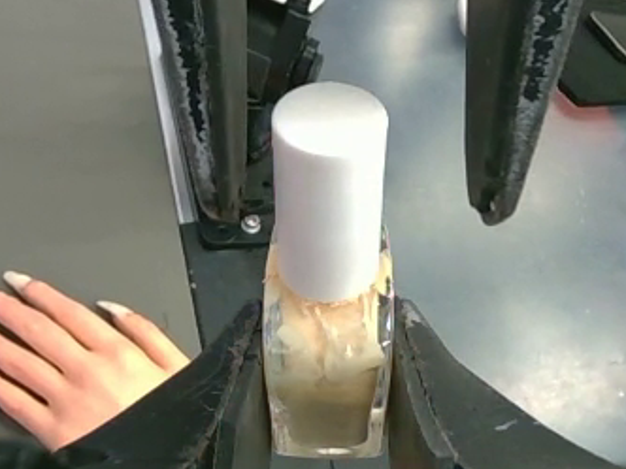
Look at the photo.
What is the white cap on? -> The white cap is on top of a small clear bottle with beige residue inside.
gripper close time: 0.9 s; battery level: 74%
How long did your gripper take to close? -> My gripper took 0.9 s to close.
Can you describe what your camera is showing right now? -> A small glass bottle with a white cap and beige residue inside is held between dark gripper fingers, with a human hand at the lower left and other black equipment above a grey surface.
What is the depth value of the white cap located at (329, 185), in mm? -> ~95 millimeters.
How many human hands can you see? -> One hand
